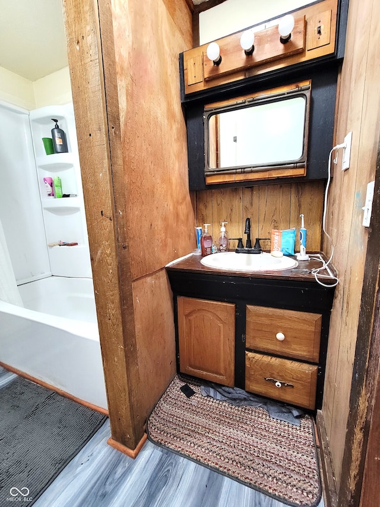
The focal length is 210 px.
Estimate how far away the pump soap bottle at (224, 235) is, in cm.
158.0
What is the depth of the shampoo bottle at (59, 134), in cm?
199.2
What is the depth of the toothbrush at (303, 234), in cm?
130.4
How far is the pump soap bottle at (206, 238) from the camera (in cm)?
152.4
